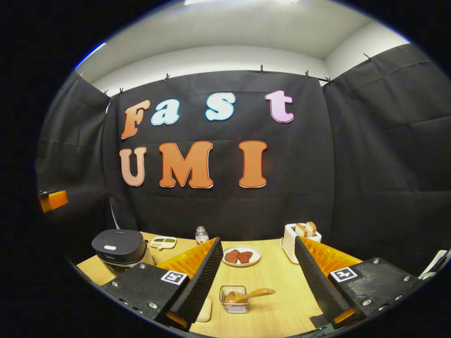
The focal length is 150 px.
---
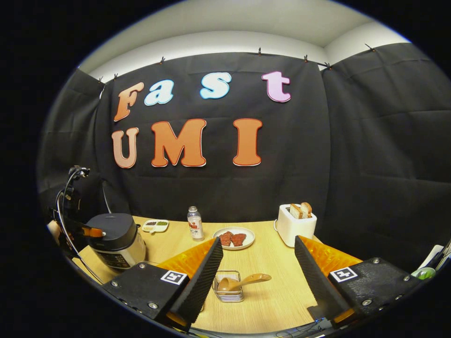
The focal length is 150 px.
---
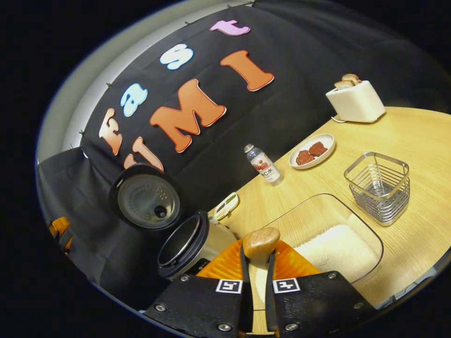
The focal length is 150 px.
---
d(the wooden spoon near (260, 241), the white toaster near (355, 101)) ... 533 mm
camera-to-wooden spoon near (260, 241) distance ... 99 mm
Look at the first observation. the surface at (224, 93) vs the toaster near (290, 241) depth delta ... 359 mm
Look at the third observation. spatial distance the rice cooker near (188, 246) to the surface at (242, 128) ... 623 mm
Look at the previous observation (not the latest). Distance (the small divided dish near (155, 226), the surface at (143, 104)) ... 891 mm
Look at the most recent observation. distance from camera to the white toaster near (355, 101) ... 294 mm
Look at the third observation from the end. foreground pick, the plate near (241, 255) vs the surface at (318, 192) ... The plate near (241, 255)
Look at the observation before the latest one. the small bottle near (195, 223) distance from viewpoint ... 626 mm
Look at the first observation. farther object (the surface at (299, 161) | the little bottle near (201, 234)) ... The surface at (299, 161)
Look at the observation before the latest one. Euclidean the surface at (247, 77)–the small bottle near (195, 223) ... 983 mm
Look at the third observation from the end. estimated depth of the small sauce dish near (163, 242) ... 757 mm
